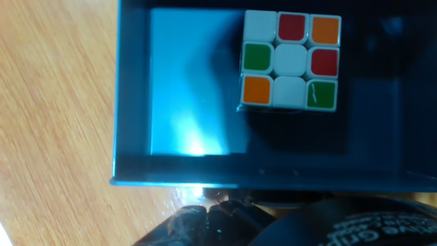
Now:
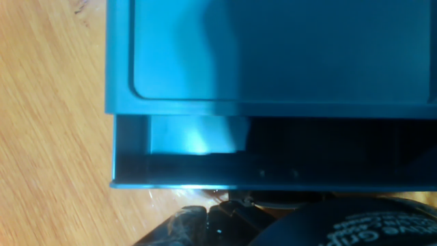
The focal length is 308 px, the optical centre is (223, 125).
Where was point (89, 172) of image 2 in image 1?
[93, 83]
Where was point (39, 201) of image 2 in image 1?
[43, 111]
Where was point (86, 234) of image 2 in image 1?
[89, 144]
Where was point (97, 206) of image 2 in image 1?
[100, 117]
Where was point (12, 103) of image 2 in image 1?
[17, 14]
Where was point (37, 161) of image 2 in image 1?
[40, 72]
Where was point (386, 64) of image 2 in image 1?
out of view
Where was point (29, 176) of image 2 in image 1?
[32, 87]
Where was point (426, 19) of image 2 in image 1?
out of view
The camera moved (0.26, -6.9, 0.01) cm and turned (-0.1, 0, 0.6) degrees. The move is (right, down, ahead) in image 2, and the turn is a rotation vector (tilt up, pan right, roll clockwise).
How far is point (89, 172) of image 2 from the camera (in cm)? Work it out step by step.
In image 1: (93, 83)
Lens distortion: small
Corrected for the turn = (93, 83) rotated by (0.1, 0, -0.6) degrees = (93, 84)
Parallax in y = 84 − 172 = -88 px
Pixels from centre = 84 − 125 = -41 px
Depth = (focal length × move down − pixels from centre × move ahead) ÷ parallax = (308 × (-6.9) − (-41) × 0.01) ÷ (-88) = (-2125.2 − (-0.41)) ÷ (-88) = -2124.79 ÷ (-88) = 24.1 cm
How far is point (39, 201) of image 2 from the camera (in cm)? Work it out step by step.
In image 1: (43, 111)
Lens distortion: small
Corrected for the turn = (43, 111) rotated by (0.1, 0, -0.6) degrees = (43, 112)
Parallax in y = 112 − 201 = -89 px
Pixels from centre = 112 − 125 = -13 px
Depth = (focal length × move down − pixels from centre × move ahead) ÷ parallax = (308 × (-6.9) − (-13) × 0.01) ÷ (-89) = (-2125.2 − (-0.13)) ÷ (-89) = -2125.07 ÷ (-89) = 23.9 cm
